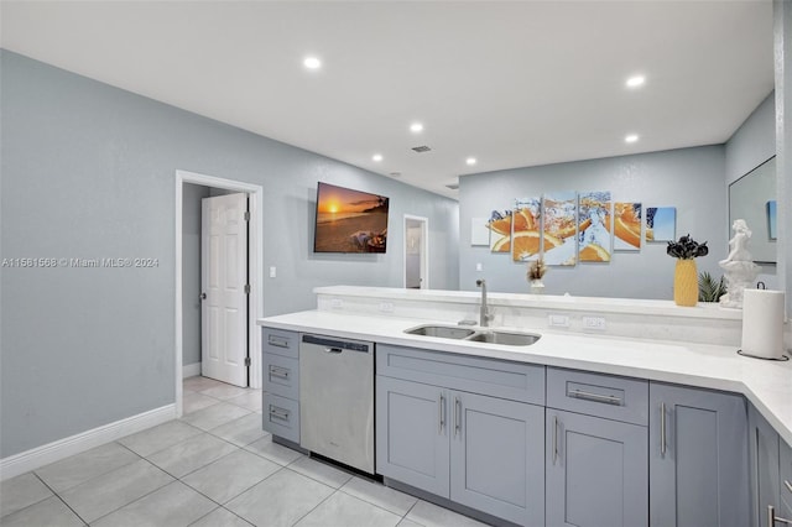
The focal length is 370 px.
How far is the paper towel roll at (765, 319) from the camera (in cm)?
161.3
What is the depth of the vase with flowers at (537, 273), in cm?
326.0
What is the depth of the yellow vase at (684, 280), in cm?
200.8
